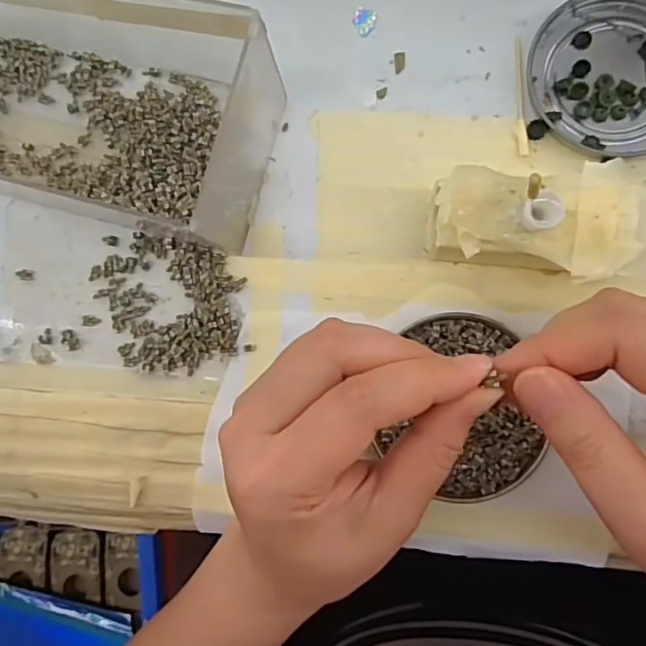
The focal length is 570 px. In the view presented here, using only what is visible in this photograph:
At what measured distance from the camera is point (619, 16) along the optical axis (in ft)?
0.850

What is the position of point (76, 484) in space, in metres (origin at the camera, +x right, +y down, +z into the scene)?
(-0.117, 0.076, 0.275)

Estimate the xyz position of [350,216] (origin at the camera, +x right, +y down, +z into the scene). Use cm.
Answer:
(1.3, -5.2, 27.2)

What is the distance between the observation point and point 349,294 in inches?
10.60

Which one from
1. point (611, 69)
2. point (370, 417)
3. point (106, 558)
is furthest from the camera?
point (106, 558)

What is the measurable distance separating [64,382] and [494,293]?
0.695 feet

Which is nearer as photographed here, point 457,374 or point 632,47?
point 457,374

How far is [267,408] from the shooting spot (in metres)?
0.183

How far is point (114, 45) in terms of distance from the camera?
0.283 m

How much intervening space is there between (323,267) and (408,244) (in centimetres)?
4.2

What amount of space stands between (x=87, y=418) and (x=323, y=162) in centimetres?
16.7

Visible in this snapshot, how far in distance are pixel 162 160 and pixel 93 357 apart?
0.339ft

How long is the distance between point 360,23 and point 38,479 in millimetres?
274

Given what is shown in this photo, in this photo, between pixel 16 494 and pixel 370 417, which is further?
pixel 16 494

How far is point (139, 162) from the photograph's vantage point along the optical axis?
0.905 ft

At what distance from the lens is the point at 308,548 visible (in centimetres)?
18.9

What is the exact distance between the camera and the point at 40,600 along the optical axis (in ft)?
1.852

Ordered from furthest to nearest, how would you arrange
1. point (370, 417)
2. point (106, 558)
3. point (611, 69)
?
point (106, 558)
point (611, 69)
point (370, 417)

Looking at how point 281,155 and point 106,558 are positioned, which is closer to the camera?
point 281,155

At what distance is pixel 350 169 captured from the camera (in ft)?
0.897

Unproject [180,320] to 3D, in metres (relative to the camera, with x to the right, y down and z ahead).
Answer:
(-0.069, -0.002, 0.275)

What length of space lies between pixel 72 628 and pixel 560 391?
22.93 inches

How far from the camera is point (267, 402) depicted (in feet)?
0.604
